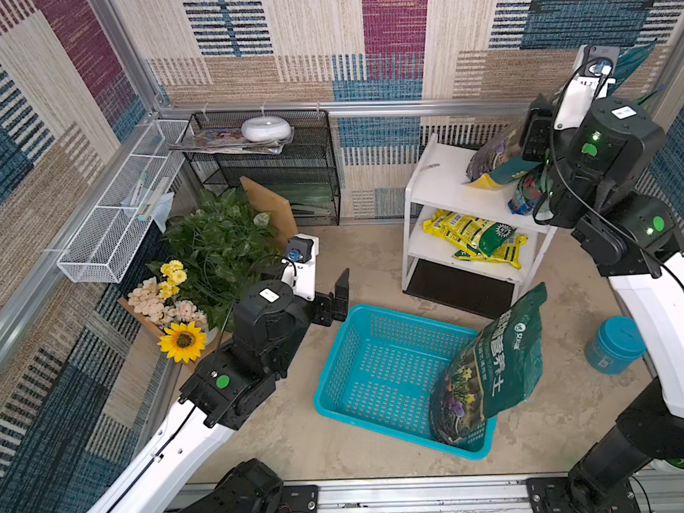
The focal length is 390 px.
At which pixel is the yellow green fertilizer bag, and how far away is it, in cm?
(464, 231), 88.6 cm
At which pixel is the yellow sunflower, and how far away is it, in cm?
(182, 342), 71.2 cm
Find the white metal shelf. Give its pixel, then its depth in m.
(463, 244), 0.891 m
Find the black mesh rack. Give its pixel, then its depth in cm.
(305, 173), 112.9 cm
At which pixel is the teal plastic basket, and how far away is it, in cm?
(379, 368), 92.8 cm
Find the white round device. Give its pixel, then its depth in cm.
(264, 128), 87.8 cm
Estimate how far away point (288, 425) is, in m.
0.854
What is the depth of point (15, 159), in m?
0.599
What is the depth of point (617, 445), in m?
0.553
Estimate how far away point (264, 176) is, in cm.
112.3
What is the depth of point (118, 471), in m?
0.816
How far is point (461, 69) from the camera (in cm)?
90.3
